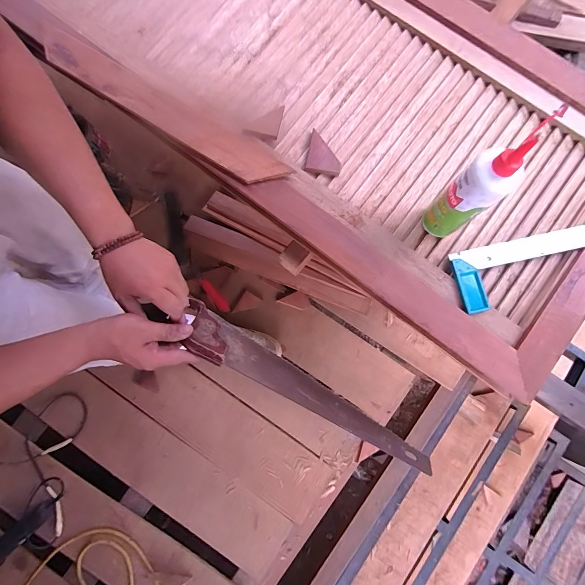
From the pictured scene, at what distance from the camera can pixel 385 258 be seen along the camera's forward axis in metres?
0.58

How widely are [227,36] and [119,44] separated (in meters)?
0.21

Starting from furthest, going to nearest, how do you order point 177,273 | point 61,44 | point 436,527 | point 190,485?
point 436,527 → point 190,485 → point 61,44 → point 177,273

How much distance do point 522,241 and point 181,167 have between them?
985 millimetres

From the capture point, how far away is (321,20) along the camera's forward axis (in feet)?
2.16

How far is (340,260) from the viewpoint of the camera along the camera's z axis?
0.58 meters

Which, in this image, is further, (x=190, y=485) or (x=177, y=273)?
(x=190, y=485)

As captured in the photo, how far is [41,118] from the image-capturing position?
1.125 ft

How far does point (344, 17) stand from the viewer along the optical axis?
662mm

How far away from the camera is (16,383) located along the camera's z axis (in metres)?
0.36

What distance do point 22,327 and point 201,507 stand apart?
79.9 centimetres

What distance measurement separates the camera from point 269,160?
58.5cm

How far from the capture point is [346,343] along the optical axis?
1.05m

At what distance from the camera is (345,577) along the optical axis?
1.07 m

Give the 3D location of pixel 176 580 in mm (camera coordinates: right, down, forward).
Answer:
(-339, 842, 953)

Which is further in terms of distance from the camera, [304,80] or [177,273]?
[304,80]

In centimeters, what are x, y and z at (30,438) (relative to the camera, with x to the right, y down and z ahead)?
(-81.4, 45.3, 101.4)

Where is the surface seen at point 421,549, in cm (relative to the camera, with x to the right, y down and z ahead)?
(46.3, 92.0, 116.0)

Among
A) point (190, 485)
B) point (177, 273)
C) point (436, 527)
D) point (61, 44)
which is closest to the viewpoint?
point (177, 273)

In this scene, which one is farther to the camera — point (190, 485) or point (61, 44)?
point (190, 485)

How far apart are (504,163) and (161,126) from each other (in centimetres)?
55.7

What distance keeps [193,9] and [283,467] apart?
118.5 centimetres

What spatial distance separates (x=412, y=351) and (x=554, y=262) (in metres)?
0.55
